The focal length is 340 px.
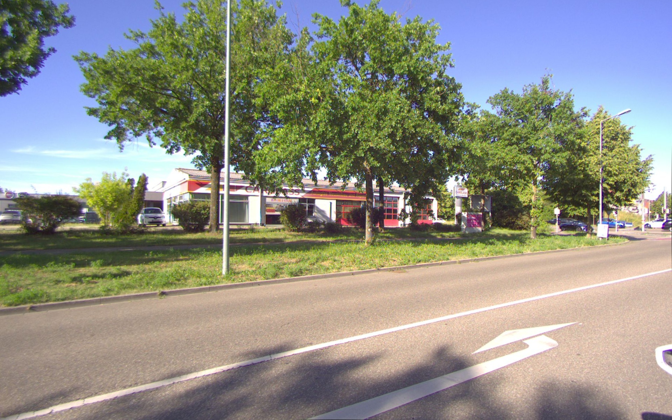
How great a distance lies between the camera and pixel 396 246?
549 inches

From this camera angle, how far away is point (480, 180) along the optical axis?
3177cm

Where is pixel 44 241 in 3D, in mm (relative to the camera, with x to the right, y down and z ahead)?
(-12116, 1150, 14180)

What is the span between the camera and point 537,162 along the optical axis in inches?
813

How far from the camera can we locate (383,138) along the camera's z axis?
11325 millimetres

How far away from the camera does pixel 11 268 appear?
777 centimetres

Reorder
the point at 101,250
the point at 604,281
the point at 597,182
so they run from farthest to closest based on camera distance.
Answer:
the point at 597,182, the point at 101,250, the point at 604,281

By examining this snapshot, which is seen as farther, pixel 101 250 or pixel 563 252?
pixel 563 252

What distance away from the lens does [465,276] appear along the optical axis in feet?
30.1

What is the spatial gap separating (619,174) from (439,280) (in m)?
23.9

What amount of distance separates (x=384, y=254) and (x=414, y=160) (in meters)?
6.44

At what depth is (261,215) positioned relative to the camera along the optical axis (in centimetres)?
3191

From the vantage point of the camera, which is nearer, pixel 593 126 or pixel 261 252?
pixel 261 252

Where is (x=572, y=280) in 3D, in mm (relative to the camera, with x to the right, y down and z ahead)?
(5781, 1605, 8534)

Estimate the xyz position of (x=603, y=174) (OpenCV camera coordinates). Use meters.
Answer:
(19.12, -2.63, 24.87)

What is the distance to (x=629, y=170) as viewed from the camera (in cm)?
2502

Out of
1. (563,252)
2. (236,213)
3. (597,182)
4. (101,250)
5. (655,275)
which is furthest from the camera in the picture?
(236,213)

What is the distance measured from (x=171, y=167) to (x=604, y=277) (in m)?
36.0

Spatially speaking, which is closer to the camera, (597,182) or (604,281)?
(604,281)

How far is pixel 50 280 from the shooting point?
7.30 meters

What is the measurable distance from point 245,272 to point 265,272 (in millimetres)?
594

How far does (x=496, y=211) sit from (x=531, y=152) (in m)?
16.8

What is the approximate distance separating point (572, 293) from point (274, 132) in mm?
11305
